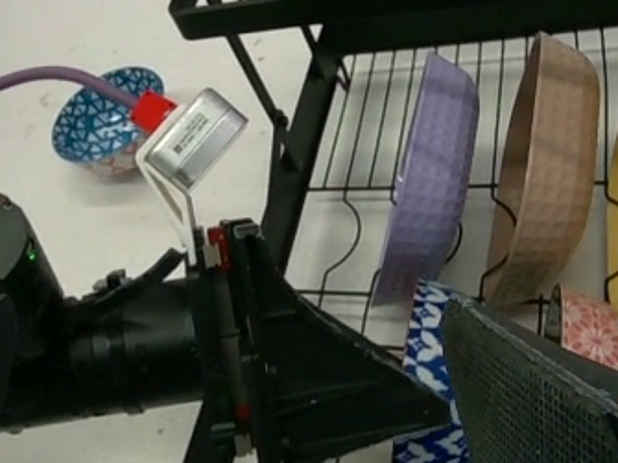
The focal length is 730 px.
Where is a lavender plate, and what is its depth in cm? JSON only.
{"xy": [441, 139], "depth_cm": 37.5}
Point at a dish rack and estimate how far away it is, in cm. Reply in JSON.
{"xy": [351, 83], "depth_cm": 62.8}
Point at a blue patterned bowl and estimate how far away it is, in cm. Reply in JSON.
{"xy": [432, 462], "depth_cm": 32.5}
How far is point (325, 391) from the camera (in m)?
0.297
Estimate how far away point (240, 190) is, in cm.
61.8
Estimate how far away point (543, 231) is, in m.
0.346
